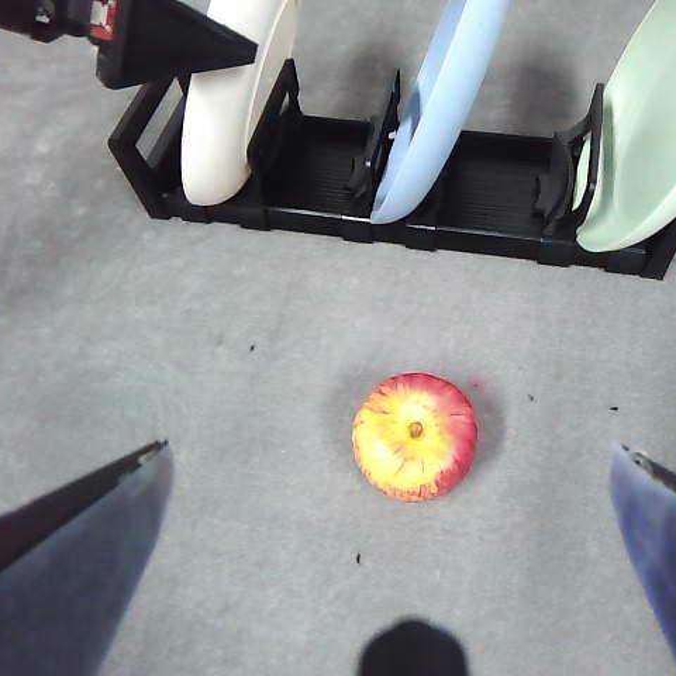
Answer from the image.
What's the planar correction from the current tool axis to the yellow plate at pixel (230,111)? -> The alignment correction needed for the yellow plate at pixel (230,111) in the tool frame is 10.5 centimeters to the left and 6.0 centimeters up.
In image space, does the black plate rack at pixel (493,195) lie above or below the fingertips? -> The black plate rack at pixel (493,195) appears above the fingertips in the frame.
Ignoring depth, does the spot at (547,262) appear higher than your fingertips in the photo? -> Yes.
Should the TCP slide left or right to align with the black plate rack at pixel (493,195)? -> For alignment with the black plate rack at pixel (493,195), the direction of travel is right.
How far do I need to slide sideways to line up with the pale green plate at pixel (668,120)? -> The off-center distance of the pale green plate at pixel (668,120) from the gripper centerline is 18.0 centimeters to the right.
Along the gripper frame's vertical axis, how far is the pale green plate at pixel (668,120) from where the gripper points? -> The up/down offset of the pale green plate at pixel (668,120) from the tool axis, in the tool frame, is 5.2 centimeters up.
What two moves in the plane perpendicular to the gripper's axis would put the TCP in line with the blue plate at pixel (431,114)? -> Aligning the claw with the blue plate at pixel (431,114) in gripper coordinates takes 1.5 centimeters to the right and 6.0 centimeters up.
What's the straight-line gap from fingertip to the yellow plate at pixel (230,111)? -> Measured from the fingertips, the yellow plate at pixel (230,111) is 31.6 centimeters away.
